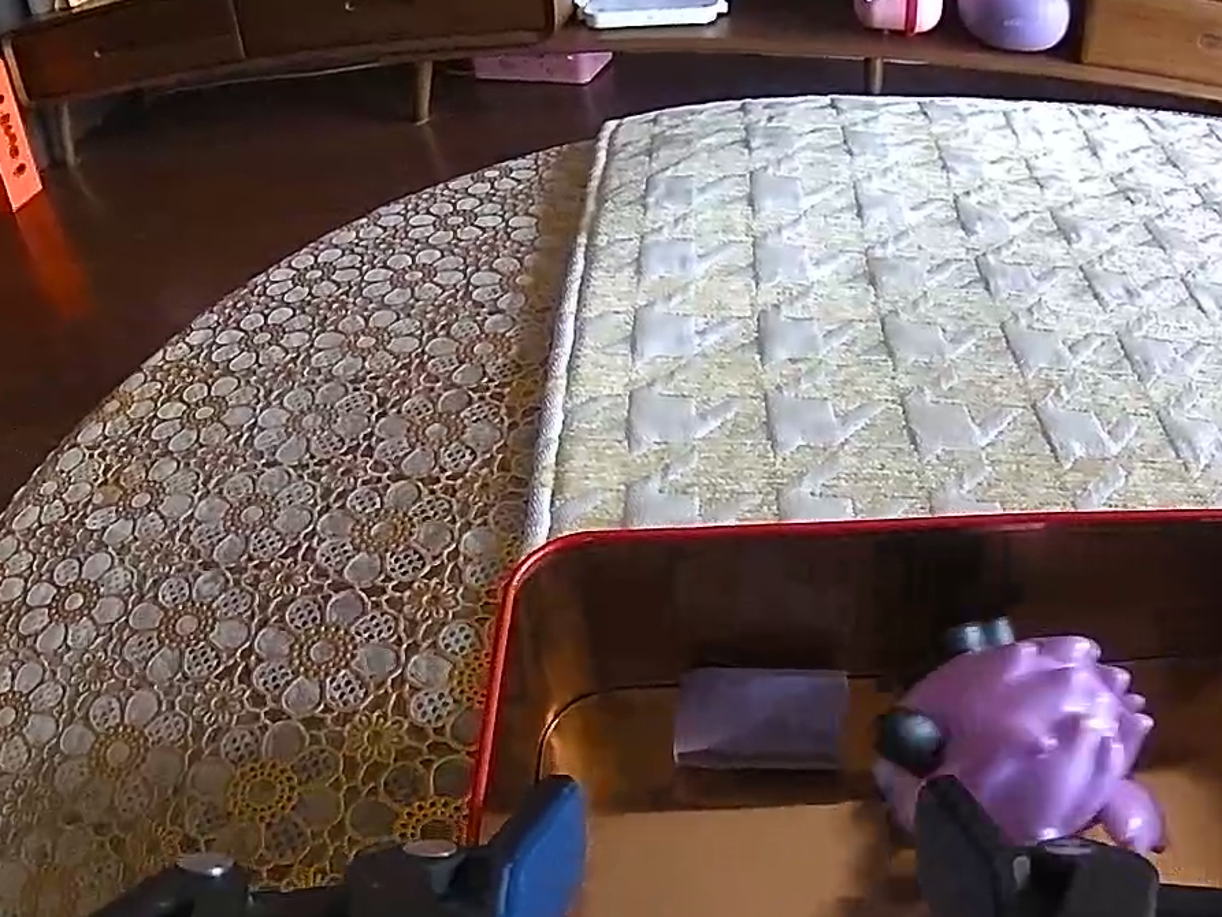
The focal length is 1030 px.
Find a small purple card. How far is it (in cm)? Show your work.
Pixel: (760, 720)
Endpoints: (673, 718), (847, 722)
Size in pixels = sqrt((847 - 673)^2 + (722 - 718)^2) = 174 px
Physical size ≈ 3.7 cm
Distance = focal length * physical size / size in pixels = 1030 * 3.7 / 174 = 21.9 cm
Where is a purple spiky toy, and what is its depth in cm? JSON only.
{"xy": [1031, 738], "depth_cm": 17.2}
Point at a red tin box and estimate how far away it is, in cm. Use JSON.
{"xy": [1174, 519], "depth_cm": 19.7}
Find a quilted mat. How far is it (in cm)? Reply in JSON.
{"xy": [1037, 300], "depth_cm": 36.5}
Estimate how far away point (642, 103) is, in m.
1.642
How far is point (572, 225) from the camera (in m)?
0.411
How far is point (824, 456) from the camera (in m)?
0.305
